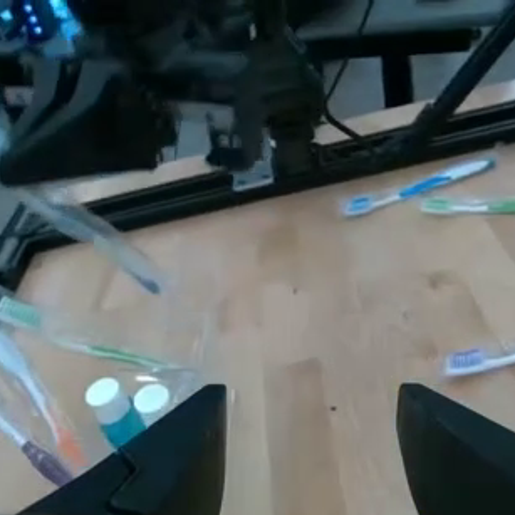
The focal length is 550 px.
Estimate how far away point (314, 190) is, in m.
0.659
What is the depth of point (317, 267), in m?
0.545
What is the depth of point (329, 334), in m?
0.471
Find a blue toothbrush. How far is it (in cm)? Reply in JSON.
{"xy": [364, 203], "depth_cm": 60.5}
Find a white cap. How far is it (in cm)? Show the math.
Position in the image: (104, 396)
Endpoints: (95, 383), (119, 418)
Size in the image = sqrt((119 - 95)**2 + (418 - 383)**2) = 42 px
Physical size ~ 2.7 cm
Distance = focal length * physical size / size in the image = 550 * 2.7 / 42 = 35.4 cm
